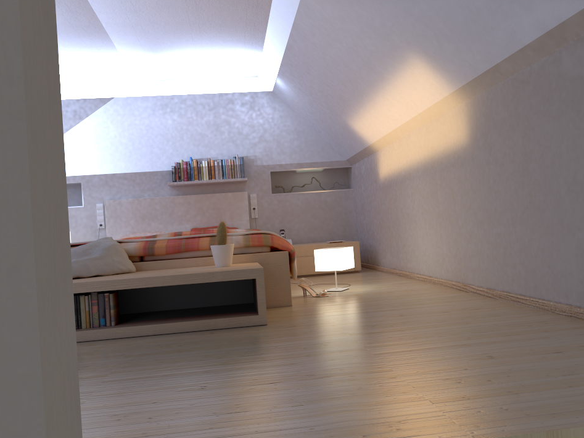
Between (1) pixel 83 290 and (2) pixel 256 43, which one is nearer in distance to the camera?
(1) pixel 83 290

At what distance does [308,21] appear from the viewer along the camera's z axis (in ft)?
14.1

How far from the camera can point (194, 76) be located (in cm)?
642

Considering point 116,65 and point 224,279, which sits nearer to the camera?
point 224,279

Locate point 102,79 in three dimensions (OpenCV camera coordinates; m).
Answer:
(-2.17, -1.60, 6.28)

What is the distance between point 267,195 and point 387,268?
1.88 meters

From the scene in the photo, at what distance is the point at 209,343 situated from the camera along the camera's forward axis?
2.52 metres

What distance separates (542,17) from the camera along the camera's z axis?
7.99 ft

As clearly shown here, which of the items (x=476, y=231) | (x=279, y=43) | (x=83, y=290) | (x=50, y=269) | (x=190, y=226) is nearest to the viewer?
(x=50, y=269)

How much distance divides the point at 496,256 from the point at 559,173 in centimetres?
79

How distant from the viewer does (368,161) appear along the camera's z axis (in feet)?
19.6

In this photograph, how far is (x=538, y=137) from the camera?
2727mm

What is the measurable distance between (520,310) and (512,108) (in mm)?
1077

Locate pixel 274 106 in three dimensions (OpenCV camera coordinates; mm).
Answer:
(-211, -1371, 6662)

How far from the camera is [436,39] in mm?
3179

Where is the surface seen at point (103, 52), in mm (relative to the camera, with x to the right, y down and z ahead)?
(-1861, -1645, 5397)

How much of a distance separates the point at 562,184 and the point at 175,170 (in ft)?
15.0

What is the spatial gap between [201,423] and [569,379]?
1065mm

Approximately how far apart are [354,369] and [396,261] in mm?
3393

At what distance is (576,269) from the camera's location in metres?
2.50

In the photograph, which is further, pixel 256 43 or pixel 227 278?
pixel 256 43

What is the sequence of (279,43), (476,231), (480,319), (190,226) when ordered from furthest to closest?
(190,226) → (279,43) → (476,231) → (480,319)

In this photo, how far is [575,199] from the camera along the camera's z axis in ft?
8.11
